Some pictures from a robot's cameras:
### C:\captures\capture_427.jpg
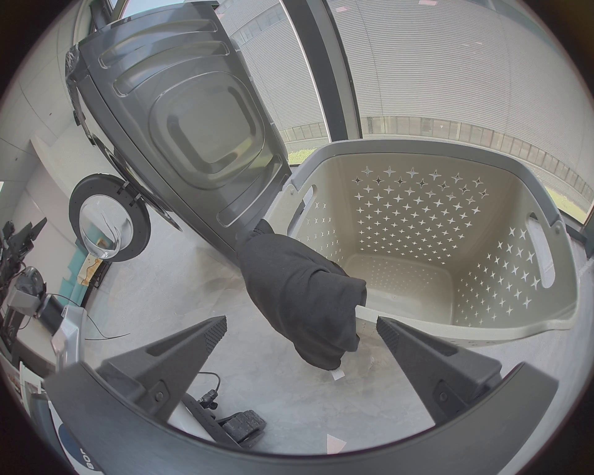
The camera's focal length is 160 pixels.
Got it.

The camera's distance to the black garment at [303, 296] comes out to 11.7 centimetres.
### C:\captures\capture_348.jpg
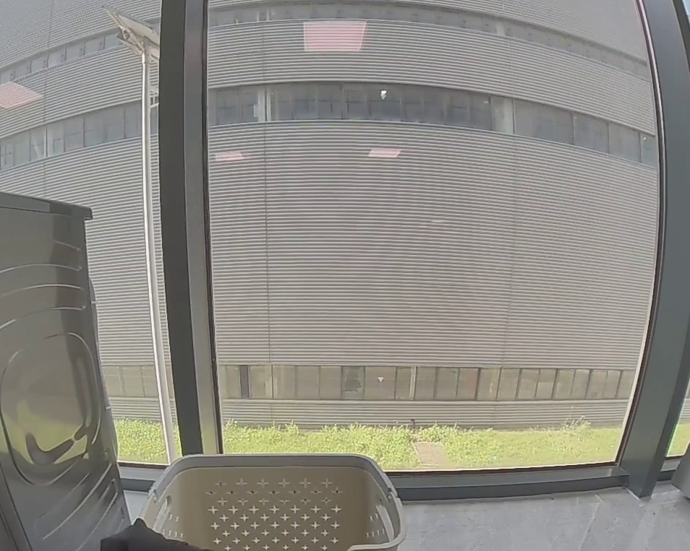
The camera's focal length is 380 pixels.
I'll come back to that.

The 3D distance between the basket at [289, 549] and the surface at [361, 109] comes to 103.4 centimetres.
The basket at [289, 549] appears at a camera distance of 60.4 centimetres.
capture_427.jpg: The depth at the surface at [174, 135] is 23.9 centimetres.
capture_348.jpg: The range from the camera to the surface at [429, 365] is 102.5 centimetres.
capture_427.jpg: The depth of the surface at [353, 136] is 50.7 centimetres.
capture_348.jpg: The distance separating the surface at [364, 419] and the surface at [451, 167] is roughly 72.0 centimetres.
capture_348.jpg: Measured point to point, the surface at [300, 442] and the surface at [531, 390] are 72.1 centimetres apart.
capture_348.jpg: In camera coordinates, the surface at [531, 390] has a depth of 106.8 centimetres.
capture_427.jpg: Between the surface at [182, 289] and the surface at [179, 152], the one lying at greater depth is the surface at [182, 289].
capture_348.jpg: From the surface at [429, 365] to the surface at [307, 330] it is 35.1 centimetres.
